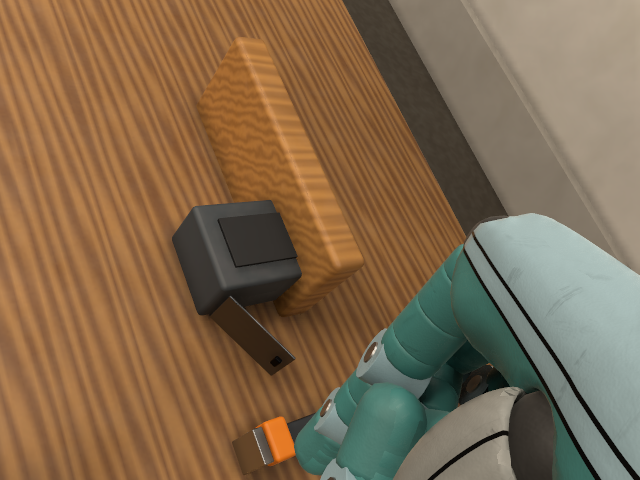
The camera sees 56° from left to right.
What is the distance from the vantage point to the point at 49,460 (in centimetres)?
70.6

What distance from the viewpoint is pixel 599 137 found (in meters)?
2.581

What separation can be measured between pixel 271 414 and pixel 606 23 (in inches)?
93.15

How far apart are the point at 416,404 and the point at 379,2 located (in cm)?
340.3

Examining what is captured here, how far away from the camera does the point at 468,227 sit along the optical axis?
267.6 centimetres

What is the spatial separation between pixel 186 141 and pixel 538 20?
2240mm

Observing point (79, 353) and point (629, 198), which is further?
point (629, 198)

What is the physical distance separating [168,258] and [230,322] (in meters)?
0.146

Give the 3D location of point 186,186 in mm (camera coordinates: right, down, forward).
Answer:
(-225, -90, 1011)

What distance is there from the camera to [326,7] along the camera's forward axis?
152.4cm

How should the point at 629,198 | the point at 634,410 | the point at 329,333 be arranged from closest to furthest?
the point at 634,410 < the point at 329,333 < the point at 629,198

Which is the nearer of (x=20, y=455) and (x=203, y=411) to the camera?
(x=20, y=455)

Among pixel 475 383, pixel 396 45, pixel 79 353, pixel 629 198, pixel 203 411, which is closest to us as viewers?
pixel 475 383

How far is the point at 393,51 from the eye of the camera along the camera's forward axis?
3085mm

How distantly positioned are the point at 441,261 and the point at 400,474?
3.901 feet

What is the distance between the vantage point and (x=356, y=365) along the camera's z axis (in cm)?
101.5

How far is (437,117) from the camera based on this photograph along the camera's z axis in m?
2.996

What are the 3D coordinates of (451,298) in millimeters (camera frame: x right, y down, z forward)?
(29, 13, 131)

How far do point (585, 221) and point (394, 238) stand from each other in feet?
5.608

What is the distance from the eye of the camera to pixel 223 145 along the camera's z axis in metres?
1.054

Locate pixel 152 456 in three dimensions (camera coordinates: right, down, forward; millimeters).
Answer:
(-215, 278, 770)

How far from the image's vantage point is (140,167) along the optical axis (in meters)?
0.980
